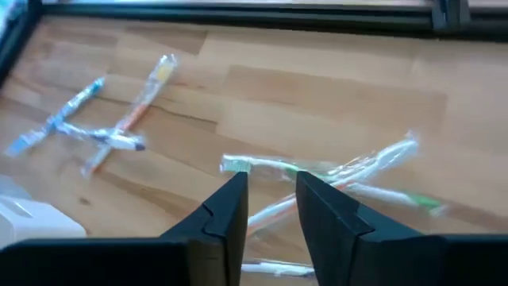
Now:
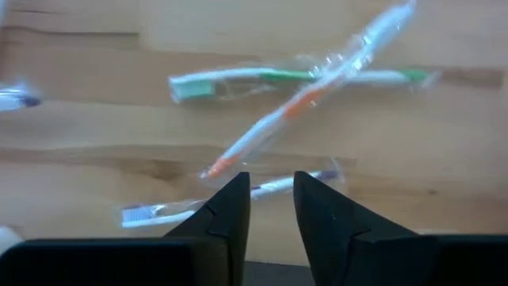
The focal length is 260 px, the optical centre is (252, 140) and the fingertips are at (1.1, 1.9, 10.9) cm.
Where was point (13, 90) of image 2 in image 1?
[134, 138]
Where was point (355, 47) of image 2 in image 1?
[364, 164]
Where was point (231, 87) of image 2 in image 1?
[264, 172]
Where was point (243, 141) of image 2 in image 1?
[259, 216]
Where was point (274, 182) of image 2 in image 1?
[278, 265]
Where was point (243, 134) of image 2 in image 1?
[261, 212]
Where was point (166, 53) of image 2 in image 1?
[228, 138]
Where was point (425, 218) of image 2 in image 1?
out of view
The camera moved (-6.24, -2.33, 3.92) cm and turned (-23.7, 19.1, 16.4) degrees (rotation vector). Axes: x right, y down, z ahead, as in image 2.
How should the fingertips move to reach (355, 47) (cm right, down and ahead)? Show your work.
In image 1: (364, 164)
Lens distortion: small
Corrected for the turn = (364, 164) rotated by (23.7, -19.1, -16.4) degrees = (262, 36)
Shift in x = 262 - 355 = -93 px
Pixels from centre = 262 - 252 = 10 px
Depth = (focal length * move right - pixels from centre * move ahead) / shift = (260 * (-6.24) - 10 * 3.92) / (-93) = (-1622.4 - 39.2) / (-93) = -1661.6 / (-93) = 17.9 cm
Right of the camera = (x - centre x) * depth / focal length = (355 - 252) * 17.9 / 260 = 7.1 cm
Down from the camera = (y - centre y) * depth / focal length = (47 - 140) * 17.9 / 260 = -6.4 cm
Offset = (right, down, depth) - fingertips = (7.1, -6.4, 17.9) - (1.1, 1.9, 10.9) = (6.0, -8.3, 7.0) cm
Between the fingers? no
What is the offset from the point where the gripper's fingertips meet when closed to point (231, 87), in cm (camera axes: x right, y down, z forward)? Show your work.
In image 1: (264, 172)
Lens distortion: small
Corrected for the turn = (264, 172) rotated by (23.7, -19.1, -16.4) degrees = (167, 70)
Shift in x = 167 - 231 = -64 px
Pixels from centre = 167 - 252 = -85 px
Depth = (focal length * move right - pixels from centre * move ahead) / shift = (260 * (-6.24) - (-85) * 3.92) / (-64) = (-1622.4 - (-333.2)) / (-64) = -1289.2 / (-64) = 20.1 cm
Right of the camera = (x - centre x) * depth / focal length = (231 - 252) * 20.1 / 260 = -1.6 cm
Down from the camera = (y - centre y) * depth / focal length = (87 - 140) * 20.1 / 260 = -4.1 cm
Offset = (right, down, depth) - fingertips = (-1.6, -4.1, 20.1) - (1.1, 1.9, 10.9) = (-2.7, -6.0, 9.2) cm
Between the fingers? no
